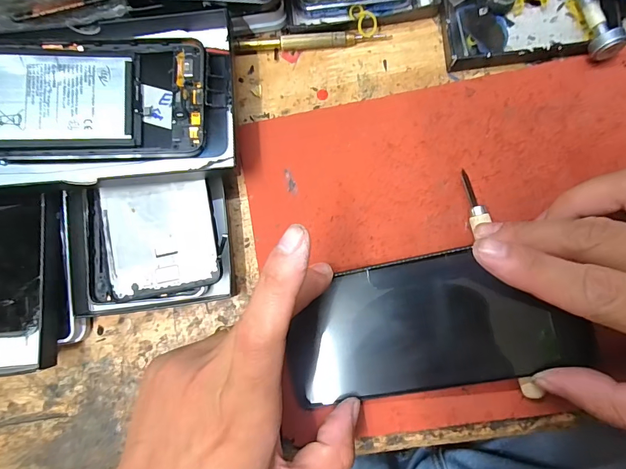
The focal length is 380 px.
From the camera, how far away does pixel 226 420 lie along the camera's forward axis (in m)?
0.16

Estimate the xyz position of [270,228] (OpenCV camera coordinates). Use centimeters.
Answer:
(-2.8, -0.4, 24.1)

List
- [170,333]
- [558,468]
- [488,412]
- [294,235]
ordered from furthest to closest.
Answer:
[558,468], [170,333], [488,412], [294,235]

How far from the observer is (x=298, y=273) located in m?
0.15

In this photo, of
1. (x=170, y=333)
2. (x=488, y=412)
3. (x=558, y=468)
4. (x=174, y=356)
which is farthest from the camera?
(x=558, y=468)

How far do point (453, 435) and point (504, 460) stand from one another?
0.689 feet

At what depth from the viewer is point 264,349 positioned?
0.490 ft

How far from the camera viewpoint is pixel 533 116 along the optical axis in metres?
0.24

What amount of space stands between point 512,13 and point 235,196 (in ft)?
0.70

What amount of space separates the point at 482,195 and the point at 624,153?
0.09 m

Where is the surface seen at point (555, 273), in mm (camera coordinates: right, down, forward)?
(97, 16, 155)

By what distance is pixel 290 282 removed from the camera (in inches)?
5.85

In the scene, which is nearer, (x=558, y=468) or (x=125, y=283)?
(x=125, y=283)

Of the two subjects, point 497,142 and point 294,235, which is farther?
point 497,142

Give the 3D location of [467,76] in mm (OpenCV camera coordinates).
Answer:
(100, -103, 250)

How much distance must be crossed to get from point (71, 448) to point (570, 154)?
1.185 ft

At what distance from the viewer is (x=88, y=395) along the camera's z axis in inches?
9.58

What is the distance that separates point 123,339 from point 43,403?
0.07 meters

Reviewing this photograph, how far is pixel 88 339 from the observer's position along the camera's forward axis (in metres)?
0.25

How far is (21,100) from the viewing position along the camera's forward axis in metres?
0.22

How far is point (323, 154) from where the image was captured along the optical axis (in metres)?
0.25

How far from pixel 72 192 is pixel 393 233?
209 millimetres

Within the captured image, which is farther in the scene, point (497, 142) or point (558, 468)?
point (558, 468)
